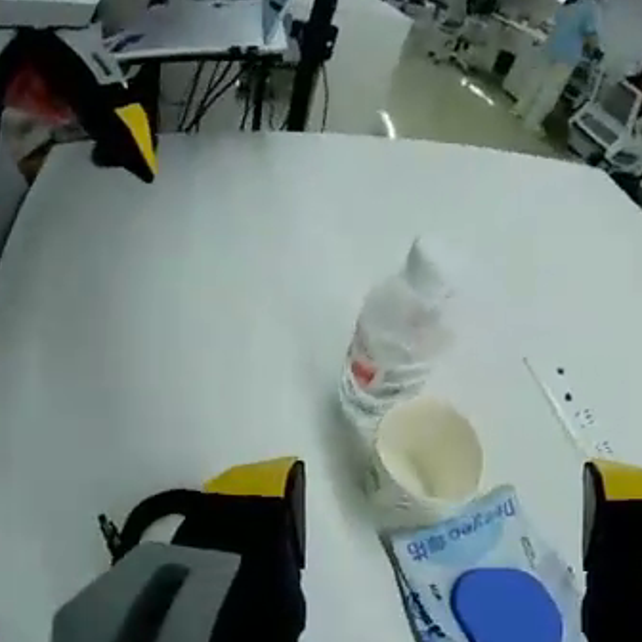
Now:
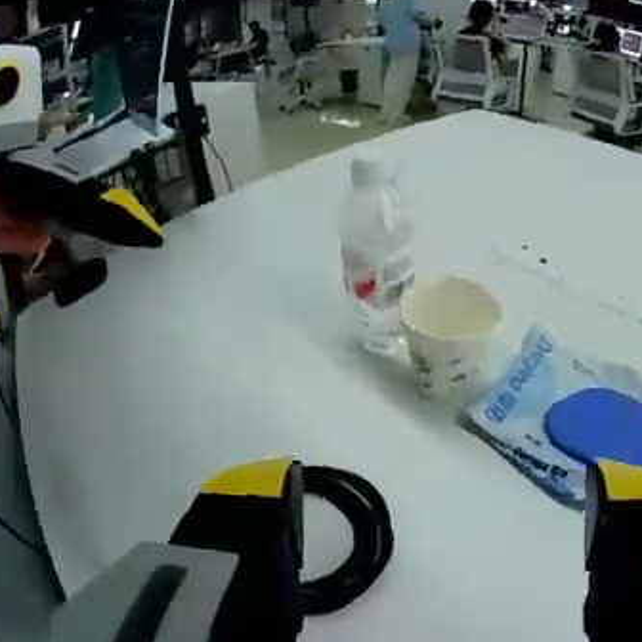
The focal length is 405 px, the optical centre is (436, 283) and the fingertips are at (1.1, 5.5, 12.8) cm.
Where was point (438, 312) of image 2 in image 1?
[415, 442]
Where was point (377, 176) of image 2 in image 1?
[433, 283]
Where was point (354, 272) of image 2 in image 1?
[360, 353]
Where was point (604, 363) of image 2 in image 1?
[550, 553]
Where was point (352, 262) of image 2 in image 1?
[362, 345]
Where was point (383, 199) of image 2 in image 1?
[425, 309]
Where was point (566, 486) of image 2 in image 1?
out of view
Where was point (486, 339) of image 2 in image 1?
[444, 504]
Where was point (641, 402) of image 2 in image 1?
[556, 607]
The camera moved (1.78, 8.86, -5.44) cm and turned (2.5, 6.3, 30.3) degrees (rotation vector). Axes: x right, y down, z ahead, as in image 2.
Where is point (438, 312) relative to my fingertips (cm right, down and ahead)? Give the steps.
Same point in image 1: (415, 442)
Lens distortion: small
With the camera's turn undone = (415, 442) rotated by (-2.5, -6.3, -30.3) degrees = (461, 462)
Disparity in y = 462 − 312 = 150 px
Pixels from centre = 462 − 283 = 179 px
Depth = (focal length × move down − pixels from centre × move ahead) / disparity = (405 × 8.86 − 179 × (-5.44)) / 150 = (3588.3 − (-973.76)) / 150 = 4562.06 / 150 = 30.4 cm
Right of the camera = (x − centre x) × depth / focal length = (438 − 436) × 30.4 / 405 = 0.2 cm
Down from the camera = (y − centre y) × depth / focal length = (312 − 283) × 30.4 / 405 = 2.2 cm
Offset = (right, down, depth) − fingertips = (0.2, 2.2, 30.4) − (1.1, 5.5, 12.8) = (-0.9, -3.3, 17.6) cm
Between the fingers? no
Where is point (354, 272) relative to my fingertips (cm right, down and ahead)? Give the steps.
Same point in image 1: (360, 353)
Lens distortion: small
With the camera's turn undone = (360, 353) rotated by (-2.5, -6.3, -30.3) degrees = (366, 414)
Disparity in y = 414 − 272 = 142 px
Pixels from centre = 414 − 283 = 131 px
Depth = (focal length × move down − pixels from centre × move ahead) / disparity = (405 × 8.86 − 131 × (-5.44)) / 142 = (3588.3 − (-712.64)) / 142 = 4300.94 / 142 = 30.3 cm
Right of the camera = (x − centre x) × depth / focal length = (354 − 436) × 30.3 / 405 = -6.1 cm
Down from the camera = (y − centre y) × depth / focal length = (272 − 283) × 30.3 / 405 = -0.8 cm
Offset = (right, down, depth) − fingertips = (-6.1, -0.8, 30.3) − (1.1, 5.5, 12.8) = (-7.2, -6.3, 17.5) cm
Between the fingers? no
